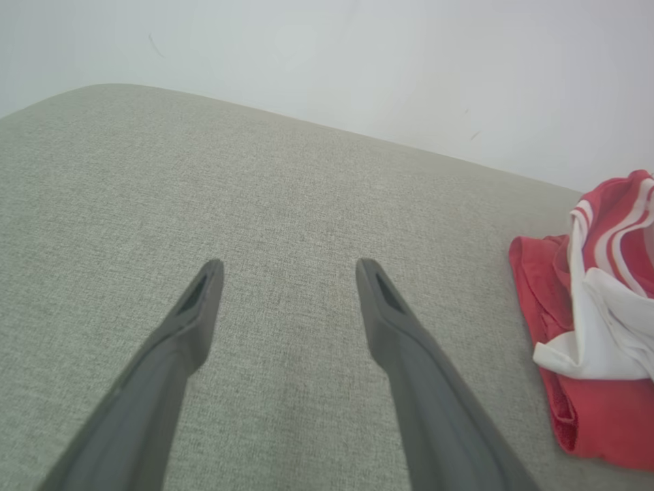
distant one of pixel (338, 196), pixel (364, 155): pixel (364, 155)
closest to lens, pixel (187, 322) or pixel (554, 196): pixel (187, 322)
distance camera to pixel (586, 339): 7.6 inches
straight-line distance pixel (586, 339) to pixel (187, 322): 8.4 inches
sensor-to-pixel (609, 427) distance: 6.9 inches
